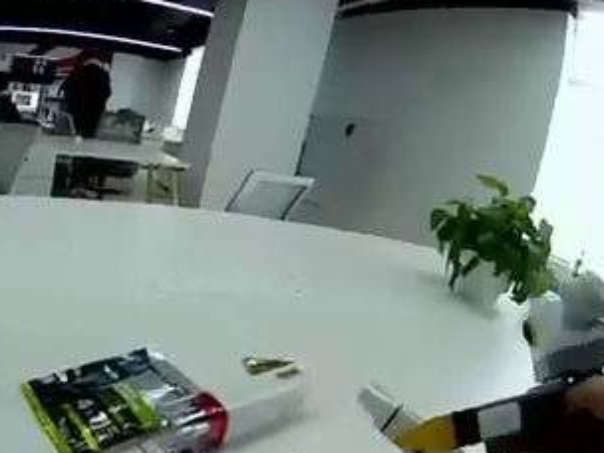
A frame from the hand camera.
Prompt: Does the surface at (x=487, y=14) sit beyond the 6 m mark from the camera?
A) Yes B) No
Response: B) No

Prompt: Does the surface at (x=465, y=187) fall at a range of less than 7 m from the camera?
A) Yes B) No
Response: A) Yes

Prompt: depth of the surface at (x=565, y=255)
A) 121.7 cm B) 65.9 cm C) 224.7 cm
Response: C) 224.7 cm

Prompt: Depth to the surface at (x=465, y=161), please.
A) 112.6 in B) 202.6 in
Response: A) 112.6 in

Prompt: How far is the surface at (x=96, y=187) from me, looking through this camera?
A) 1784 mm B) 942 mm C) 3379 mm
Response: C) 3379 mm

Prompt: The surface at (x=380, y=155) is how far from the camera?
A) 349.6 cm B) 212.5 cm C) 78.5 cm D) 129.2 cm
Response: A) 349.6 cm

